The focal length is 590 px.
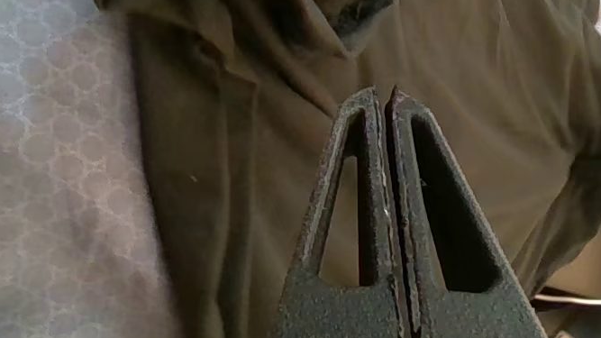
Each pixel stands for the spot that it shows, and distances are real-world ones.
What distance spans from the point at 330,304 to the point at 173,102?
0.105m

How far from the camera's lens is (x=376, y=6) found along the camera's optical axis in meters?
0.217

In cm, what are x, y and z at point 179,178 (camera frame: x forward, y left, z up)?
(17.4, 3.5, -0.3)

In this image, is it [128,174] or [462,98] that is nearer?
[128,174]

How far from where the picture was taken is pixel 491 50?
1.039 ft

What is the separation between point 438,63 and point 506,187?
0.117 m

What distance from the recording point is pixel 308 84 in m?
0.203

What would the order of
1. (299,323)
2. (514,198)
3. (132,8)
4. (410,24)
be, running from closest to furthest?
(299,323) < (132,8) < (410,24) < (514,198)

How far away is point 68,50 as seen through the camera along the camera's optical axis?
0.148 meters

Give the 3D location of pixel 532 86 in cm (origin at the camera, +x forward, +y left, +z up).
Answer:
(36.0, -14.8, 5.2)

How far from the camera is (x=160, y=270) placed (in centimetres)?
18.1

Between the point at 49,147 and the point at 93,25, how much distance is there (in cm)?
3.3

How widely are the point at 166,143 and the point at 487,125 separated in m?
0.216

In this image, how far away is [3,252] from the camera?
5.93 inches

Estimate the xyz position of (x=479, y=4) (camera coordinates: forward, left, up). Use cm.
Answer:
(30.1, -9.6, 8.8)

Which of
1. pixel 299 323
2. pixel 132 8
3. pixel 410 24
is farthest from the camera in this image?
pixel 410 24

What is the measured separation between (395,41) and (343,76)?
43 millimetres

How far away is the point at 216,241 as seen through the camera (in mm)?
182

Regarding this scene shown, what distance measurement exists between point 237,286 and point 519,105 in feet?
0.775

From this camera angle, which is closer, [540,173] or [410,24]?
[410,24]

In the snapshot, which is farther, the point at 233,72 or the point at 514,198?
the point at 514,198

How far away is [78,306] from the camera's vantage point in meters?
0.166

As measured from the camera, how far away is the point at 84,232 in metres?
0.162
